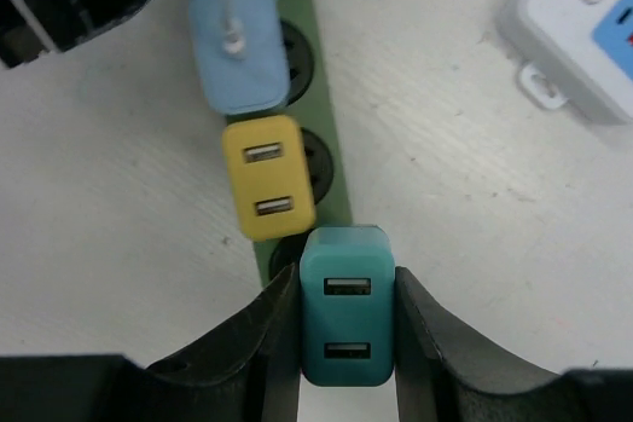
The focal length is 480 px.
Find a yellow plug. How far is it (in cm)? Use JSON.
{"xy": [263, 150], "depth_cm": 15.4}
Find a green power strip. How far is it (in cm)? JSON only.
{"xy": [312, 110], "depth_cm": 19.6}
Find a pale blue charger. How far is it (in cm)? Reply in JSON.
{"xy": [250, 84], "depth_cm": 15.1}
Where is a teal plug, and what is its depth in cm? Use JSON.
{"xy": [347, 262], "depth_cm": 12.6}
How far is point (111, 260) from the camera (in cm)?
23.1
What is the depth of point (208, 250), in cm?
23.4
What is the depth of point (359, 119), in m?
0.229
